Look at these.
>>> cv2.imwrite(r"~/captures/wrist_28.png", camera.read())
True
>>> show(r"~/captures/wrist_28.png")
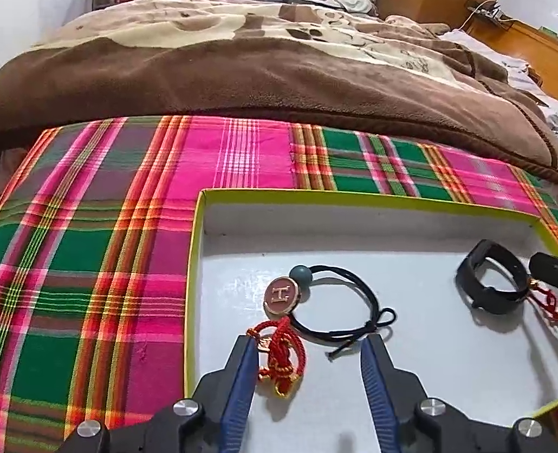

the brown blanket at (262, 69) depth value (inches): 24.0
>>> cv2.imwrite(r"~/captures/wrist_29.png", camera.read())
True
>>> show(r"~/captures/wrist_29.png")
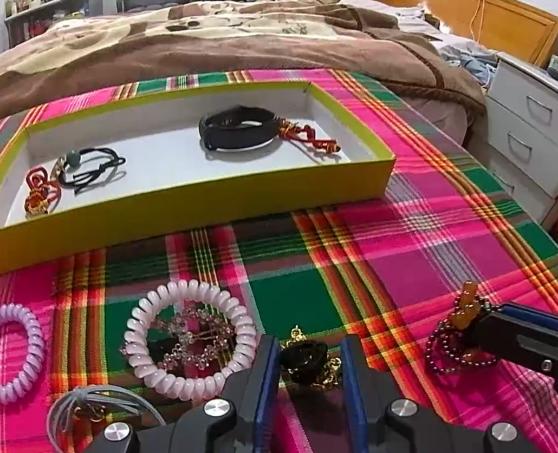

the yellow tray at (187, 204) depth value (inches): 7.0
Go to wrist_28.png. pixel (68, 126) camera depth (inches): 11.2
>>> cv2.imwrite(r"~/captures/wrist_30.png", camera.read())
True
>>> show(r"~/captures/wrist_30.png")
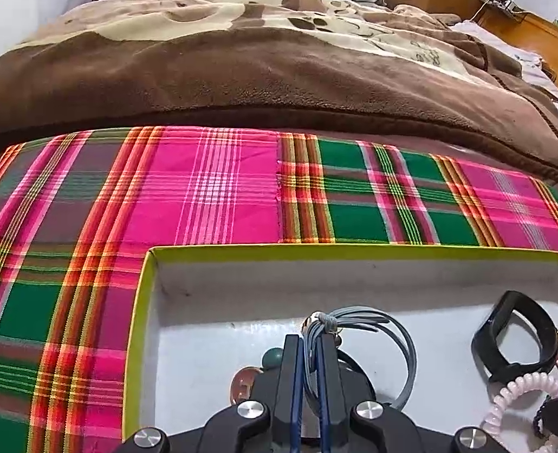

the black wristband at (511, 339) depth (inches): 6.3
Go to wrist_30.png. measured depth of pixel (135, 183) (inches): 8.5
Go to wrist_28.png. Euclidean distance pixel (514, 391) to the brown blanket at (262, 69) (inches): 25.4
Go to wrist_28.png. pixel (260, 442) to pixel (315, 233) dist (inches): 5.1
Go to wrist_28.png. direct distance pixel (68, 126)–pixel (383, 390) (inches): 14.0
